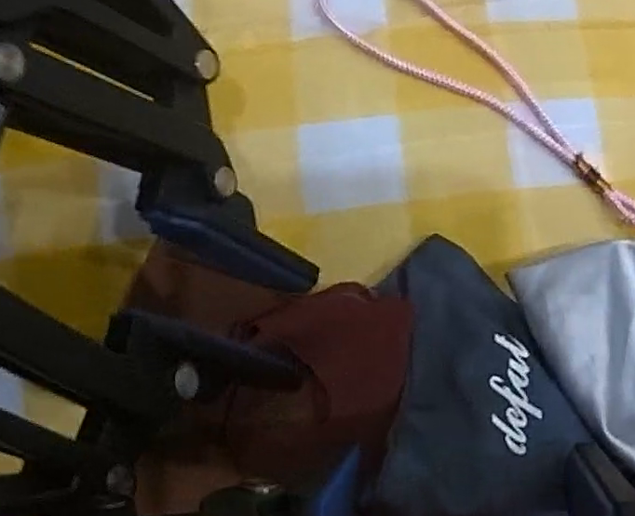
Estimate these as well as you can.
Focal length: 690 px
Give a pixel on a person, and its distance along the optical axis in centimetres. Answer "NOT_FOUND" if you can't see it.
NOT_FOUND
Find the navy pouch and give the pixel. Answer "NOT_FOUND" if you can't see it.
column 478, row 411
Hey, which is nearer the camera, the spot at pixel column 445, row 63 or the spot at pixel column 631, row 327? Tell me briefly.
The spot at pixel column 631, row 327 sits closer.
